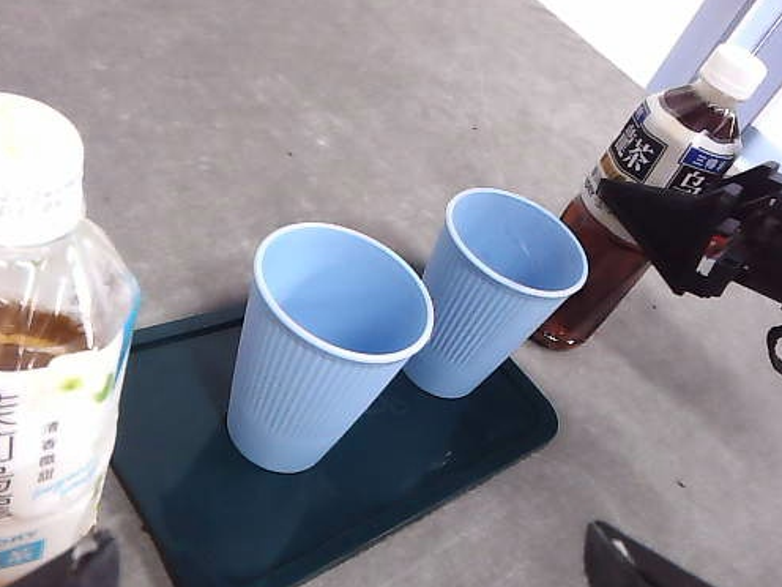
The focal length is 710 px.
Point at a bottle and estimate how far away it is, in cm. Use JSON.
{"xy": [0, 299], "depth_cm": 16.1}
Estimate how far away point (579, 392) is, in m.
0.508
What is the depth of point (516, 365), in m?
0.489
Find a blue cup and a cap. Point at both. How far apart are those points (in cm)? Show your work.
Blue cup: at (339, 311), depth ≈ 36.5 cm
Cap: at (3, 157), depth ≈ 14.5 cm
Gap across the image ≈ 6.5 cm
Depth gap = 36.5 − 14.5 = 22.0 cm
Total distance = √(gap across the image² + depth gap²) = √(6.5² + 22.0²) = 22.9 cm
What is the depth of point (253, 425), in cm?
34.7
